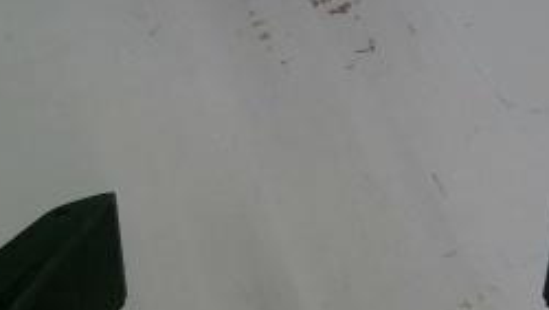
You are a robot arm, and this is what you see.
distance from the surface at [536, 16] to the surface at [422, 155] is roughly 136 millimetres
The surface at [422, 225] and the surface at [503, 183] are 56 millimetres apart.
Judging by eye, the surface at [536, 16] is 318 millimetres from the camera.
The surface at [422, 155] lies at roughly 275 millimetres from the camera.
The surface at [231, 304] lies at roughly 239 millimetres from the camera.
The estimated depth of the surface at [159, 128] from the camera is 277 millimetres.
The surface at [433, 108] appears at a camera distance of 288 millimetres.
